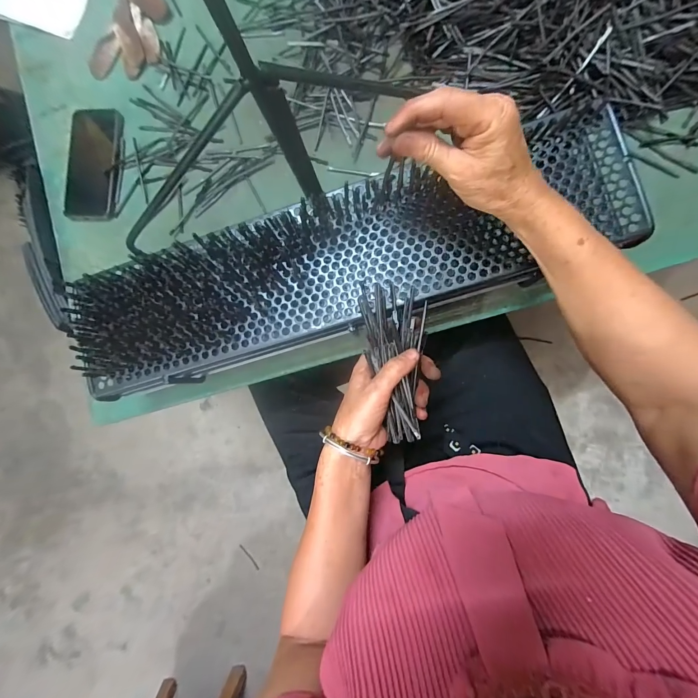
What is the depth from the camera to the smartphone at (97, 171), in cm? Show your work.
Opposite edges: (99, 109), (89, 221)
Physical size across the view ~ 16.5 cm
Size in pixels = sqrt((99 - 89)**2 + (221 - 109)**2) = 112 px
Focal length ~ 320 px
Depth = focal length * physical size / size in pixels = 320 * 16.5 / 112 = 47.1 cm
